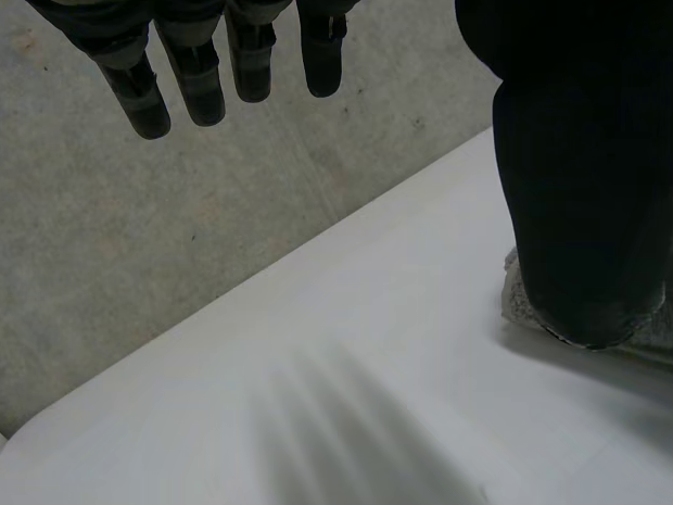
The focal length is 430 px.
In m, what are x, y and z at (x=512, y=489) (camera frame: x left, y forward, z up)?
(-0.084, 0.200, -0.113)

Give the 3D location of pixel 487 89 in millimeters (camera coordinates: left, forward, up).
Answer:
(-279, 781, 300)

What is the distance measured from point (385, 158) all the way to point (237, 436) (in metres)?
0.525

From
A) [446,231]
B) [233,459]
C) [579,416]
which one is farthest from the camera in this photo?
[446,231]

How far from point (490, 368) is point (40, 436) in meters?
0.550

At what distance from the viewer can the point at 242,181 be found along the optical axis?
0.647 metres

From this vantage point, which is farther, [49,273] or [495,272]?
[49,273]

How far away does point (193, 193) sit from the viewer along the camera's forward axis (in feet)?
2.046

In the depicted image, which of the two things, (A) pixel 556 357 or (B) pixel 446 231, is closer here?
(A) pixel 556 357

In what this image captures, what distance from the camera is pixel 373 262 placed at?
0.504 m

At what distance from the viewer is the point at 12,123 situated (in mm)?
529

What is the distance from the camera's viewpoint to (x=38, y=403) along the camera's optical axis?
59.4 centimetres

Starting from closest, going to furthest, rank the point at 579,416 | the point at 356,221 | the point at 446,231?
the point at 579,416 → the point at 446,231 → the point at 356,221

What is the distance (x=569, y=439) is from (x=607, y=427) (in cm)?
1.9

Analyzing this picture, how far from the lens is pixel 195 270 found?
0.644 meters

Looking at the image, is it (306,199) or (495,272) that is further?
(306,199)

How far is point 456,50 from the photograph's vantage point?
742mm

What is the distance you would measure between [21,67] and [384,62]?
50.4 centimetres

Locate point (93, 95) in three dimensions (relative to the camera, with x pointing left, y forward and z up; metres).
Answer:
(0.317, 0.555, 0.206)

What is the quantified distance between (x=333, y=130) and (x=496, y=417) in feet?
1.775

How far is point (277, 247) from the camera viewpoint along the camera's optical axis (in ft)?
2.250

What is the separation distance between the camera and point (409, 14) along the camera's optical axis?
0.698 m

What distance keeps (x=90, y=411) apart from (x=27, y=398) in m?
0.149
